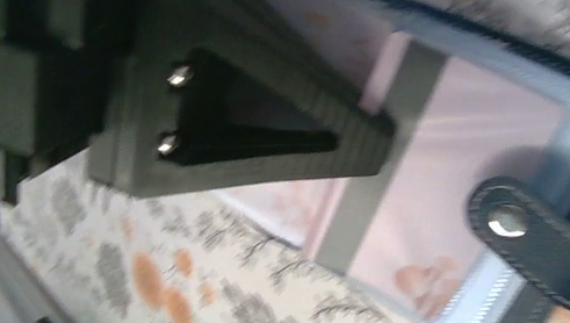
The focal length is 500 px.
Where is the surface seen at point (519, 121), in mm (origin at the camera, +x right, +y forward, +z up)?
(66, 135, 11)

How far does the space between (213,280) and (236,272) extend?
0.026 metres

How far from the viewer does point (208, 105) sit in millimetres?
162

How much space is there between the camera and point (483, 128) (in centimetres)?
13.9

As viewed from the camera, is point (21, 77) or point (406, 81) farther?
point (406, 81)

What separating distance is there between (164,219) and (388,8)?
22.1 centimetres

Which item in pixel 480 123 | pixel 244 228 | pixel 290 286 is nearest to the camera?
pixel 480 123

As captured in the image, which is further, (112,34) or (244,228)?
(244,228)

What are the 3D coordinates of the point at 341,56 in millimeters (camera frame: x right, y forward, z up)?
(19, 160, 34)

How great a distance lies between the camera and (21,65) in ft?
0.383

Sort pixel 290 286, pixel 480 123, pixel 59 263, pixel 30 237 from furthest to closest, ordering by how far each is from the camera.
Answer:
1. pixel 30 237
2. pixel 59 263
3. pixel 290 286
4. pixel 480 123

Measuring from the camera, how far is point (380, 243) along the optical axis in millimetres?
165

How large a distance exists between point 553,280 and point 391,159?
2.27 inches

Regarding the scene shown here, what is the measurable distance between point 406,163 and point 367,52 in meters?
0.036

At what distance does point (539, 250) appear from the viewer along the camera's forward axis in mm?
129

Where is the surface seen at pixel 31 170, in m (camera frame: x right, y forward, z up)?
(-0.066, 0.138, -0.003)

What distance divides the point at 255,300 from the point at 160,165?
0.463 ft

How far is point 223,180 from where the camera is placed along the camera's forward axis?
153 mm

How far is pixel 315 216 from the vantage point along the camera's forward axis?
0.174 m

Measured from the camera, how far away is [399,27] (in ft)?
0.484

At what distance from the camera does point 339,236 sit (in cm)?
17.1

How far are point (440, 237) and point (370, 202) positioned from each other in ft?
0.082
